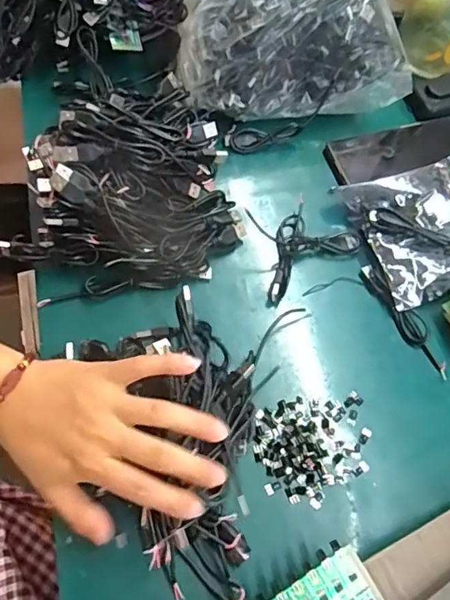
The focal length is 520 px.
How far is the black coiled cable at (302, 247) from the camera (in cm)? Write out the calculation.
Endpoints: (246, 211), (360, 247)
Real size ≈ 11.3 cm
Size in pixels = √((360 - 246)² + (247 - 211)²) = 120 px
Distance = focal length × real size / size in pixels = 520 × 11.3 / 120 = 49.0 cm
